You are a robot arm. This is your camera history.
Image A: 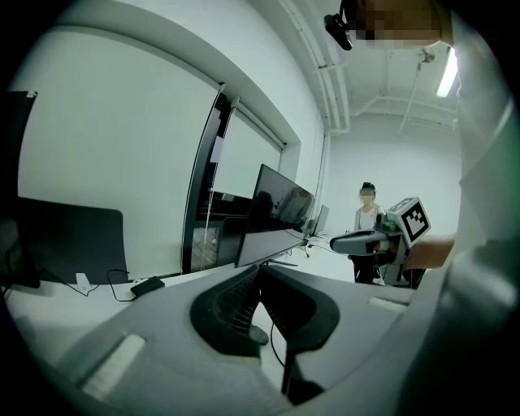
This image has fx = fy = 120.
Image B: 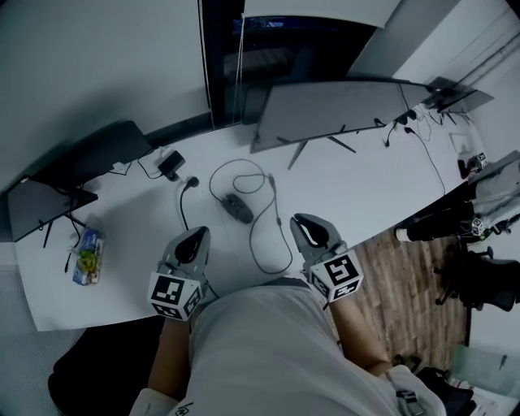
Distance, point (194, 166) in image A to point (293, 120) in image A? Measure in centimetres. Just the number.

95.6

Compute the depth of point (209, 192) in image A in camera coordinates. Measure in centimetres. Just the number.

73.5

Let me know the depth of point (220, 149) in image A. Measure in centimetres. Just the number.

71.7

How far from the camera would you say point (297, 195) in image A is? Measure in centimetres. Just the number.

58.5

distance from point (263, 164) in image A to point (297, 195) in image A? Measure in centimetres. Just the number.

29.5

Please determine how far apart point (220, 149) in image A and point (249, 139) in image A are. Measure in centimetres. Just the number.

27.6

